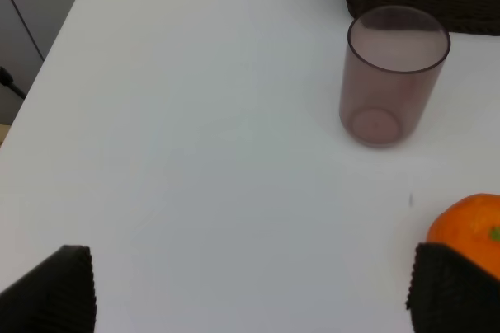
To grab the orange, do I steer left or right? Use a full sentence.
Relative to my fingers, the orange is on my right.
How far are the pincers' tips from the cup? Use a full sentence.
The separation between the fingertips and the cup measures 24.7 cm.
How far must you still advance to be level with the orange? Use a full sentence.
Along the tool axis, the orange sits beyond the tool tip by 16.7 cm.
